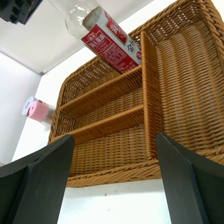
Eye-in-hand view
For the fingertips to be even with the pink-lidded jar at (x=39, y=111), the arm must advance 8.6 in.
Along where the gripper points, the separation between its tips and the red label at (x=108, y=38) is 7.7 in.
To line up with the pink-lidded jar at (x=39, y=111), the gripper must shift left.
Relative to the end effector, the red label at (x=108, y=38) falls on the left.
